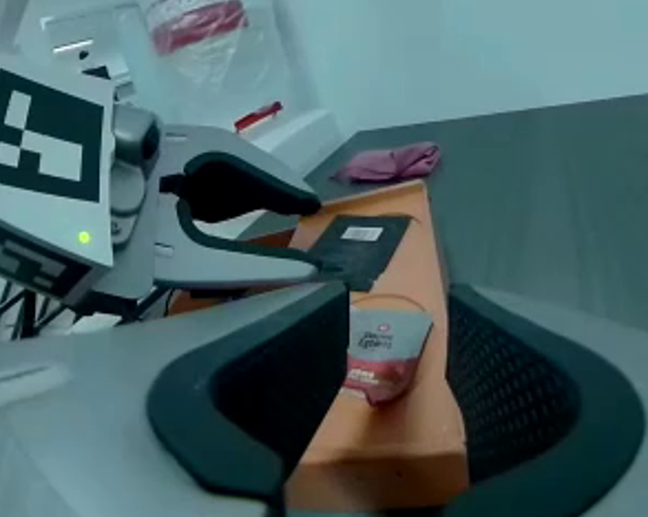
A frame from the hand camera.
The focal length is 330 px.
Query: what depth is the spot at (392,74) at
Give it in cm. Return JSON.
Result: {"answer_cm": 60.5}
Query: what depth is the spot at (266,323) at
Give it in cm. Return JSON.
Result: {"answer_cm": 9.5}
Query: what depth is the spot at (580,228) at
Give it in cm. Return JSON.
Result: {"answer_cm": 26.8}
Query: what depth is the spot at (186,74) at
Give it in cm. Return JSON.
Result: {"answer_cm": 51.1}
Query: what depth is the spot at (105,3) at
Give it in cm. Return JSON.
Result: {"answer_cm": 301.0}
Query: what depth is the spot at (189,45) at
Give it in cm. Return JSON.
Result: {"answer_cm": 47.7}
